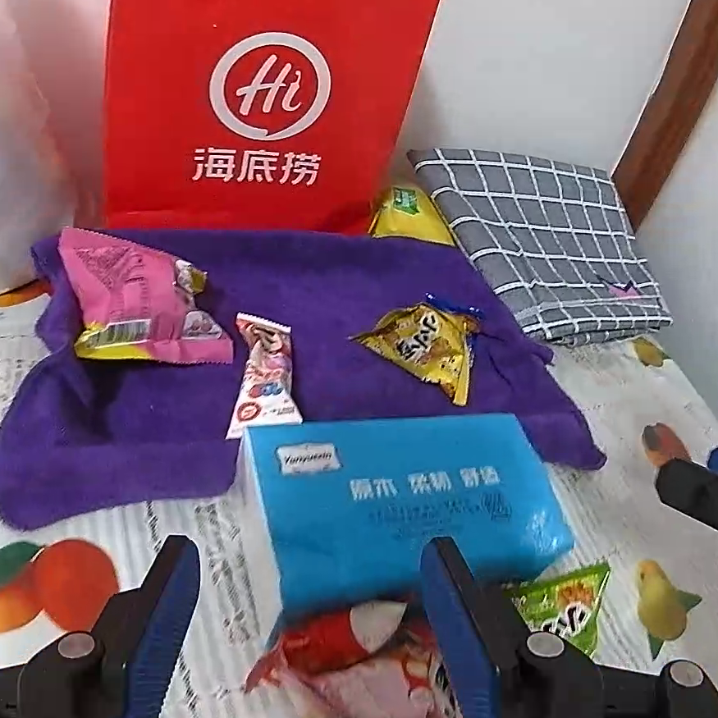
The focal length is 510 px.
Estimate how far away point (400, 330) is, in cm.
32.6
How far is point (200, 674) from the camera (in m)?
0.202
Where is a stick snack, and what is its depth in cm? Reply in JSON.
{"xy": [266, 375], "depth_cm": 28.7}
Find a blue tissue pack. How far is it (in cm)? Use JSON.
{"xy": [401, 498], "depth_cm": 21.3}
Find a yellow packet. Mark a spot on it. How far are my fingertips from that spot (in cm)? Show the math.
Where the fingertips would meet: at (307, 551), depth ~ 13.1 cm
Yellow packet: at (422, 342), depth ~ 32.3 cm
Ahead = object depth - fingertip depth = 32.3 - 13.1 = 19.2 cm
Right of the fingertips ~ 7.5 cm
Down from the fingertips ~ -8.5 cm
Distance = sqrt(ahead**2 + right**2 + down**2) = sqrt(19.2**2 + 7.5**2 + (-8.5)**2) = 22.3 cm
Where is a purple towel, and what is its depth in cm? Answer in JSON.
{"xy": [171, 424], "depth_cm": 28.1}
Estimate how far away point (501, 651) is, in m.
0.073
